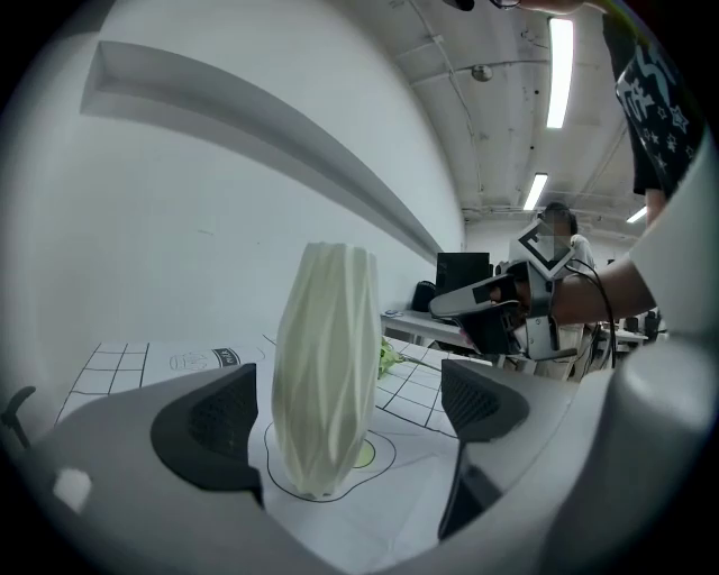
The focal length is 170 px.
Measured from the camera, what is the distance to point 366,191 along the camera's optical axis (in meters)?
0.887

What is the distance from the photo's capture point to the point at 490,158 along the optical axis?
1.954m

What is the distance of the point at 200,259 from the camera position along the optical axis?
1.253ft

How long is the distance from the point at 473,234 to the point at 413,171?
379.4 cm

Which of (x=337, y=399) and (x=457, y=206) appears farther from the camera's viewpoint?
(x=457, y=206)

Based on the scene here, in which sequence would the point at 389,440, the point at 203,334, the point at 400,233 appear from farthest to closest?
1. the point at 400,233
2. the point at 203,334
3. the point at 389,440

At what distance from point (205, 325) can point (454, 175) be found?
3.596 m

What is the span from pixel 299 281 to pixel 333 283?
0.022 metres

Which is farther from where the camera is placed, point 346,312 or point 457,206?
point 457,206

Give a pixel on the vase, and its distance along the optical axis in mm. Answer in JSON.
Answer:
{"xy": [326, 371], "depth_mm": 78}

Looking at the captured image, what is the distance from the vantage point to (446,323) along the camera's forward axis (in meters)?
1.059

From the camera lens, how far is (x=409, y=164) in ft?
3.342

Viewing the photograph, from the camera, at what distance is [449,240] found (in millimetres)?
2248

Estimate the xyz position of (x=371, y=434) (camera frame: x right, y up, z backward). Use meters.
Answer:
(0.018, -0.187, -0.172)

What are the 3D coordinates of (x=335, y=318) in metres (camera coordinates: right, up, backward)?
(-0.011, -0.016, -0.082)

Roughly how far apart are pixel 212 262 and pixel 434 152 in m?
2.245

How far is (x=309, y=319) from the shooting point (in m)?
0.083

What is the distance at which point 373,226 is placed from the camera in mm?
1016
